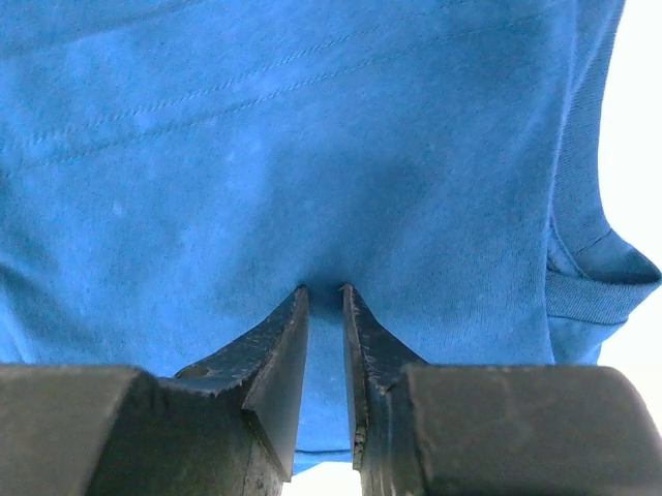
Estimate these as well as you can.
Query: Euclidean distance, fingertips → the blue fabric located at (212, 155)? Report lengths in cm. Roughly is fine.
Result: ~6 centimeters
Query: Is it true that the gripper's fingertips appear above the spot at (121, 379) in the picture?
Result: yes
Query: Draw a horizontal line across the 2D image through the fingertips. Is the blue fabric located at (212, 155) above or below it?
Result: above
